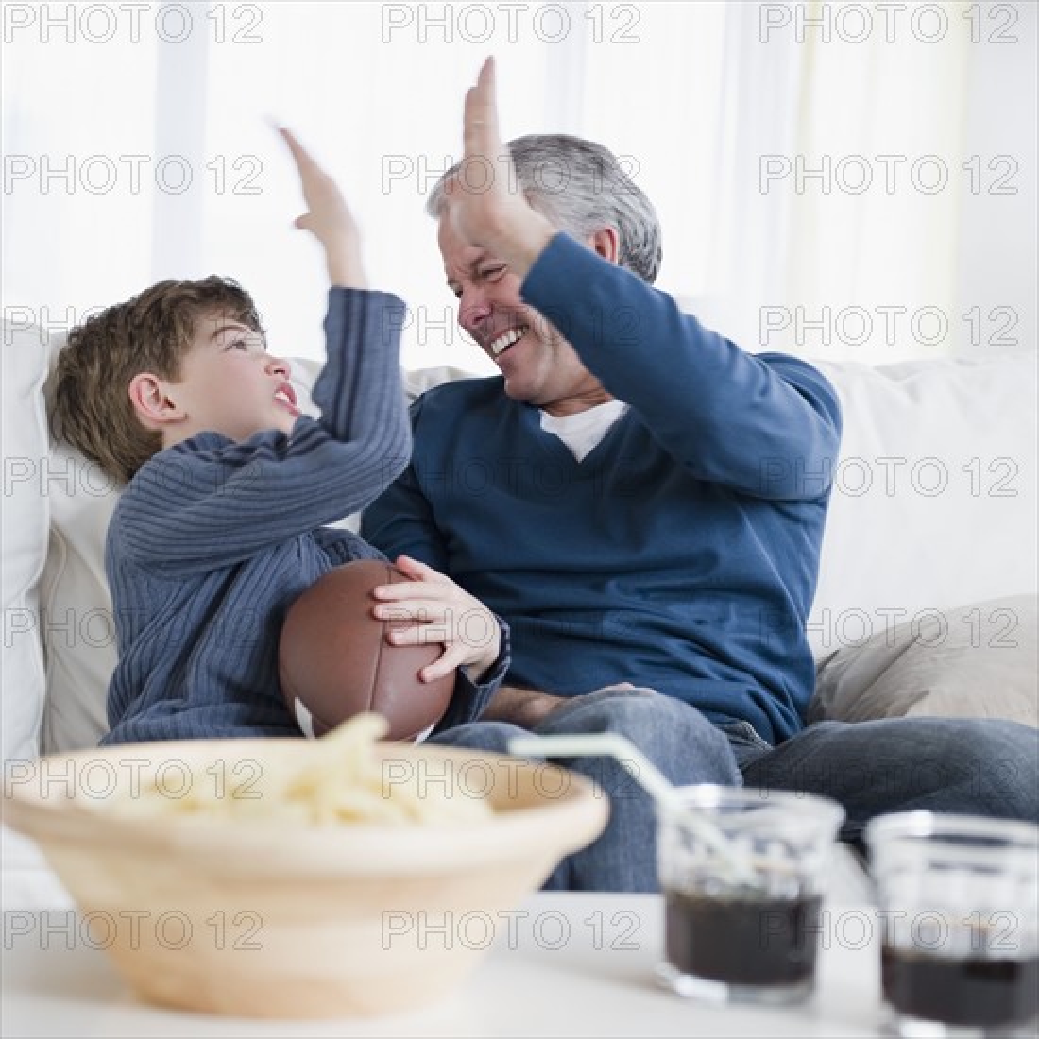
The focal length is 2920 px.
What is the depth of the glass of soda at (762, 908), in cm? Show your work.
Endpoints: (750, 789), (751, 1003)
Actual span ≈ 9.9 cm
Span in pixels = √((751 − 750)² + (1003 − 789)²) = 214 px
Distance from the camera = focal length × actual span / span in pixels = 2920 × 9.9 / 214 = 135.1 cm
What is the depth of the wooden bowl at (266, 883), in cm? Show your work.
Endpoints: (0, 815), (608, 815)
Actual span ≈ 27.2 cm
Span in pixels = 608 − 0 = 608 px
Distance from the camera = focal length × actual span / span in pixels = 2920 × 27.2 / 608 = 130.6 cm
